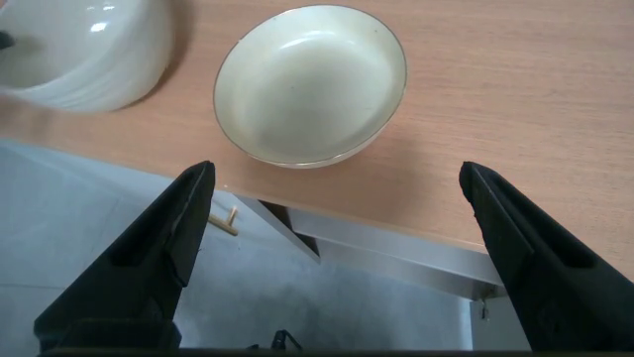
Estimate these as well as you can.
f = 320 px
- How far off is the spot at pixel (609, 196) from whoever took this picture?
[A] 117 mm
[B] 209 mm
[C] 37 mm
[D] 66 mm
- [B] 209 mm
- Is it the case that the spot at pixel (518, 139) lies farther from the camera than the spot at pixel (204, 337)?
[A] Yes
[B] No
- [B] No
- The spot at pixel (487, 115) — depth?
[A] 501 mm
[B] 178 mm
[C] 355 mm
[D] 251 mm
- [D] 251 mm
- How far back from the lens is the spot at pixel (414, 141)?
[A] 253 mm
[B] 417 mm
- [A] 253 mm
